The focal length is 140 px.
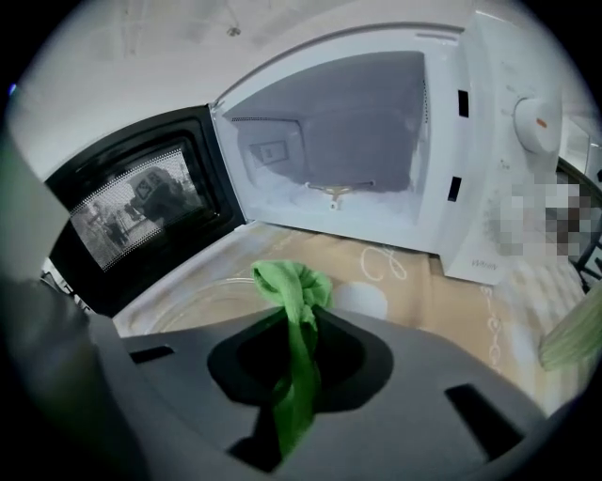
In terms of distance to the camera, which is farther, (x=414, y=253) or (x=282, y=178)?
(x=282, y=178)

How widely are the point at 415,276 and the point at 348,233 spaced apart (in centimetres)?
9.9

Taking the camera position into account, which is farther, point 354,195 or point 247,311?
point 354,195

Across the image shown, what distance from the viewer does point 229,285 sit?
168mm

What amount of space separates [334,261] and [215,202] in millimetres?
226

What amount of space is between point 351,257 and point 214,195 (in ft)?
0.813

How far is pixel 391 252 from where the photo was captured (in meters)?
0.171

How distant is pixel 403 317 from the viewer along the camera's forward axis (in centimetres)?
10.3

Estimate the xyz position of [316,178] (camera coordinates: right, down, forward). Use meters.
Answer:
(0.040, -0.158, 0.372)

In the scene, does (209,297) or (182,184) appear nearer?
(209,297)

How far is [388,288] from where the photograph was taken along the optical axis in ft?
0.428

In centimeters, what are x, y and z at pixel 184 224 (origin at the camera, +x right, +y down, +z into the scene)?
(-20.4, -2.1, 20.4)

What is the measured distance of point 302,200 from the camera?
10.65 inches

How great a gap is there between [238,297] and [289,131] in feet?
1.338

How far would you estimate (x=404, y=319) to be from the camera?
100mm

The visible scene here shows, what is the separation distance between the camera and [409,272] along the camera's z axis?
0.139 meters

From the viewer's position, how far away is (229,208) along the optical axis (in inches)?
9.78
